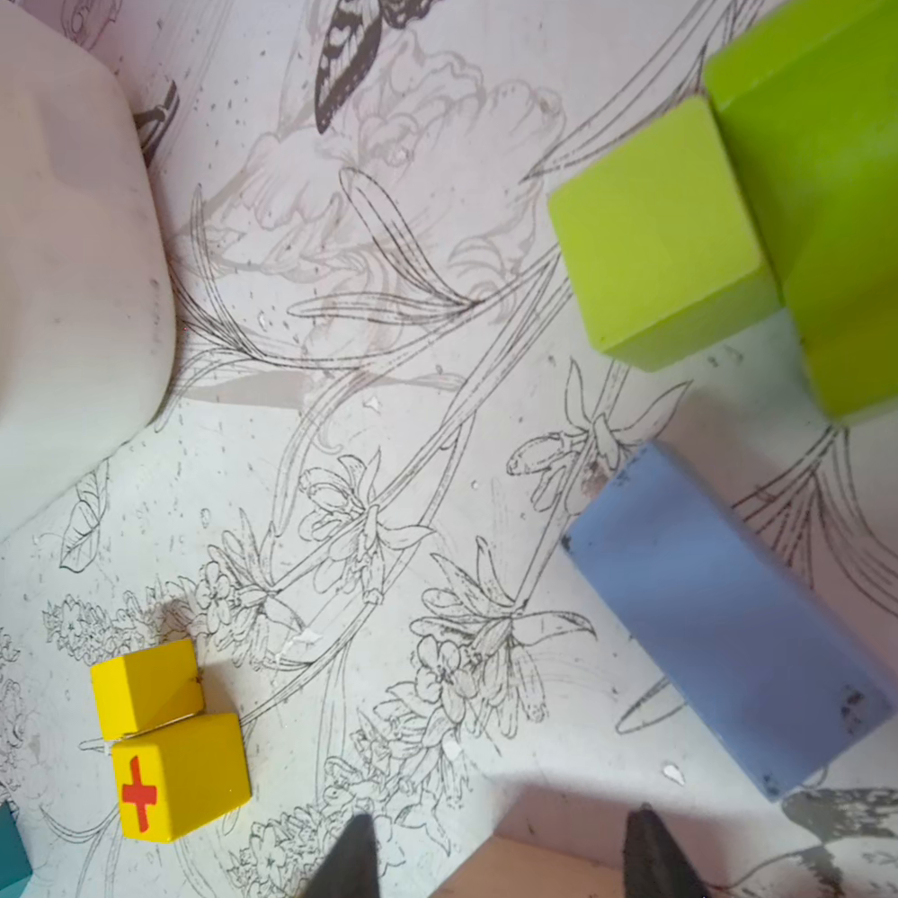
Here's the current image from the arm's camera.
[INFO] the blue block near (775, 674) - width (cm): 2.9
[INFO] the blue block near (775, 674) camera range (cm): 10.8
